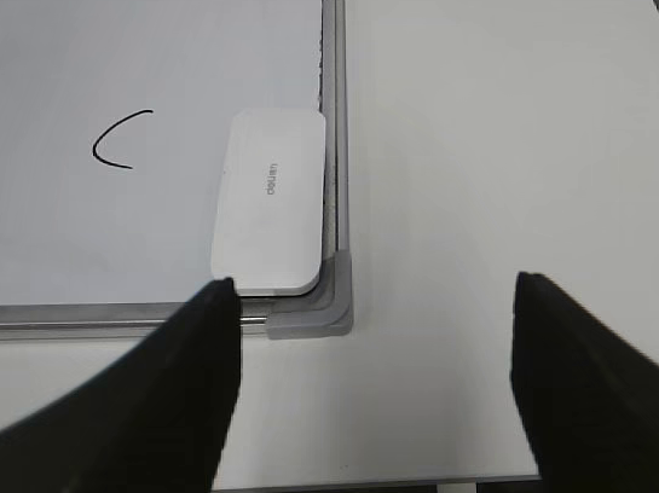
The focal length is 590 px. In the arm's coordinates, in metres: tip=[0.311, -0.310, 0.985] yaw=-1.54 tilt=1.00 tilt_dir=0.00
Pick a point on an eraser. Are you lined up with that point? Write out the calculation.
Eraser: pixel (271, 199)
Going straight down, the gripper lands at: (349, 471)
Offset right in the image ≈ -0.048 m
Offset up in the image ≈ 0.144 m
Image right, in the arm's axes = (cos(yaw), sin(yaw)) = (cos(-1.54), sin(-1.54)) = (0.031, -1.000)
Image up, in the arm's axes = (-sin(yaw), cos(yaw)) = (1.000, 0.031)
Move = offset right * image right + offset up * image up = -0.048 * (0.031, -1.000) + 0.144 * (1.000, 0.031) = (0.143, 0.052) m
Goal = tip + move = (0.311, -0.310) + (0.143, 0.052) = (0.454, -0.258) m
Length of the move = sqrt(0.143^2 + 0.052^2) = 0.152 m
Lined up (within 0.02 m)? 0.152 >= 0.02, so no
